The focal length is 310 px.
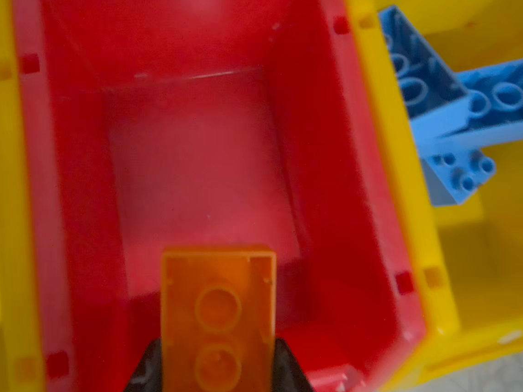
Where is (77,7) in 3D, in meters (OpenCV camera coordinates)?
(-0.070, -0.067, 0.104)

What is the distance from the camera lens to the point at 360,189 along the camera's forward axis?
0.117 metres

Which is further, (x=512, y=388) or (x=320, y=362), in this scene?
(x=512, y=388)

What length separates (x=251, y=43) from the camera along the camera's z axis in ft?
0.524

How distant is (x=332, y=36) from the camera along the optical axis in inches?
4.59

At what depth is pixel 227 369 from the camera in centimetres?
8.4

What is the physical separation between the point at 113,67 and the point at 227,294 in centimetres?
12.7

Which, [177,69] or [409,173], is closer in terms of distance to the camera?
[409,173]

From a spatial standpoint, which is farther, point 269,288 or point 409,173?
point 409,173

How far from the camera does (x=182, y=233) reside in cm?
17.0

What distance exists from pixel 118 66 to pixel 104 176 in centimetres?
5.5

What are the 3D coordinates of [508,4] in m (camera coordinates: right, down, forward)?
(0.127, -0.095, 0.177)

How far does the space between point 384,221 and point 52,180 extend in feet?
0.365

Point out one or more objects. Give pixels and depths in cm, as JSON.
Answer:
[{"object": "orange brick", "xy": [218, 291], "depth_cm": 8.5}, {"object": "red bin", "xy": [317, 149], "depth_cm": 14.4}]

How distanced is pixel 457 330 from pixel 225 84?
152 millimetres

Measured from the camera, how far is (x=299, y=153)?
6.45 inches

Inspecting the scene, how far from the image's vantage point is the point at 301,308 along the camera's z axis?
7.13 inches

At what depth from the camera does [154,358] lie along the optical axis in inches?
3.19
